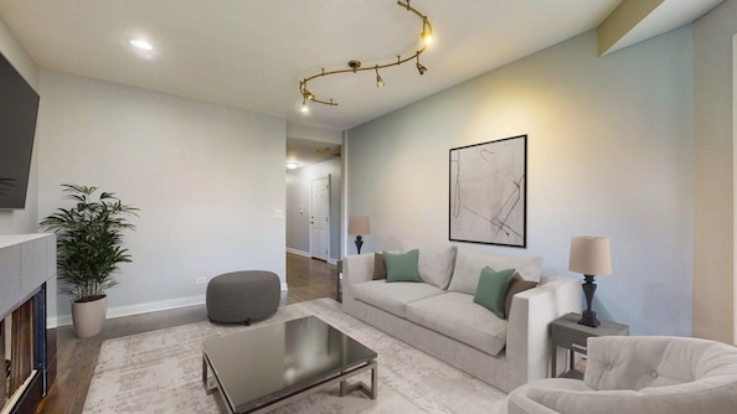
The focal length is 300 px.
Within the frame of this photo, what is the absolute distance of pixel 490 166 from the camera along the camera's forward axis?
336cm

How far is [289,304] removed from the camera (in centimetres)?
404

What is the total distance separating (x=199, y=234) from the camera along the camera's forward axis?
415 cm

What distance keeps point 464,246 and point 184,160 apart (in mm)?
3849

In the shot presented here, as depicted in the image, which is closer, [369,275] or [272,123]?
[369,275]

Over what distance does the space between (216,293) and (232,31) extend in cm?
258

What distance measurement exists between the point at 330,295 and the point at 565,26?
4.09m

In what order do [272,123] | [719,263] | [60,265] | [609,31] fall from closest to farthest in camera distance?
[719,263], [609,31], [60,265], [272,123]

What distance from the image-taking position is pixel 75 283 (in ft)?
10.5

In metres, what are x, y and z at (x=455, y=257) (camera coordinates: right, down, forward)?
(0.97, 0.56, 3.37)

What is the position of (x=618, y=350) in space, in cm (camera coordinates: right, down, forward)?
(117, 67, 142)

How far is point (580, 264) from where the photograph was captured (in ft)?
6.90

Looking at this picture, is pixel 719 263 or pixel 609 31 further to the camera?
pixel 609 31

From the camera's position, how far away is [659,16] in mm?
2055

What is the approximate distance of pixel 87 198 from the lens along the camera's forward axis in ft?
11.3

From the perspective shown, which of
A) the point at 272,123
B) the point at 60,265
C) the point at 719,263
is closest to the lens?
the point at 719,263

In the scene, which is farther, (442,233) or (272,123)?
(272,123)

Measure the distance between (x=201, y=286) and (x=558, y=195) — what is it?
4.48 meters

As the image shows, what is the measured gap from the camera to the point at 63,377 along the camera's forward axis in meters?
2.25

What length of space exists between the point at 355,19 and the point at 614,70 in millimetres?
2144

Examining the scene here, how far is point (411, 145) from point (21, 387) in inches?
167

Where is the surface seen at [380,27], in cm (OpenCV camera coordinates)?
(9, -149, 251)

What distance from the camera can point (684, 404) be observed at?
81 cm
